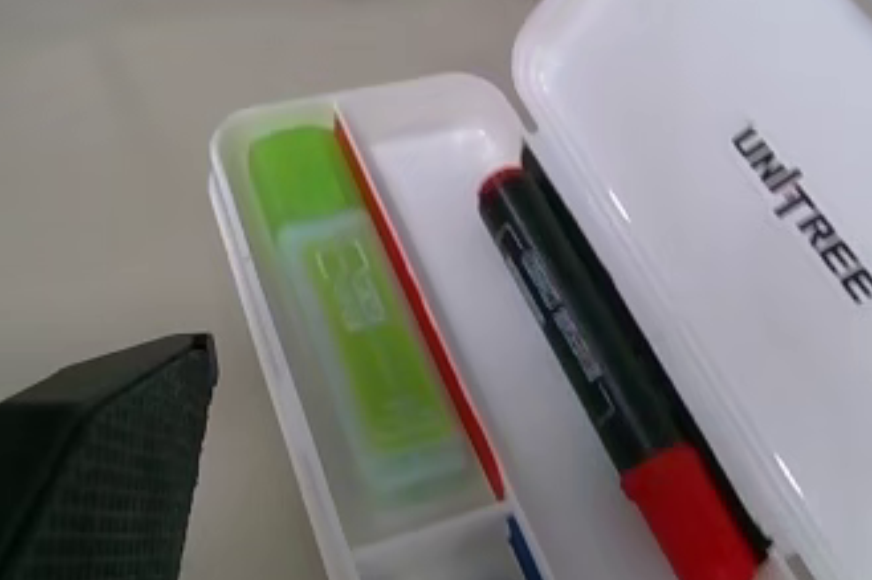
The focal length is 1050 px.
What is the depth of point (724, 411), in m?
0.24
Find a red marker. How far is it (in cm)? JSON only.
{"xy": [616, 395], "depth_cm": 23.5}
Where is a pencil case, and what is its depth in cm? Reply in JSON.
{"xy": [719, 520], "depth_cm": 21.6}
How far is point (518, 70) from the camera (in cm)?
30.0
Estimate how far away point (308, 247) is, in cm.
25.9
